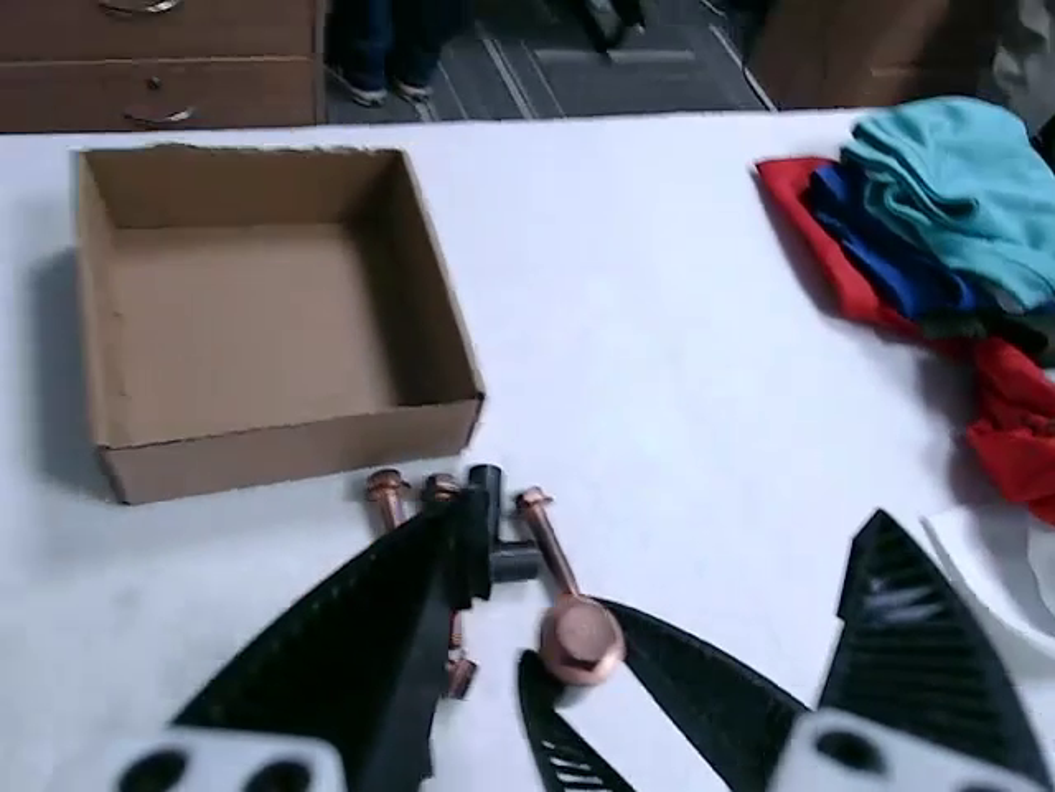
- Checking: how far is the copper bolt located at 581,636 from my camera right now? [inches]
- Roughly 6.9 in.
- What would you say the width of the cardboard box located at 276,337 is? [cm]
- Roughly 15.0 cm.
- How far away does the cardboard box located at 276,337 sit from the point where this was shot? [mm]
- Roughly 366 mm.
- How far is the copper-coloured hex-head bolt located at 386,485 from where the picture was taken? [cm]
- Roughly 33.0 cm.
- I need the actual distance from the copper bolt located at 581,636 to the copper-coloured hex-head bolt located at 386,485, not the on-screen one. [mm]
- Roughly 174 mm.
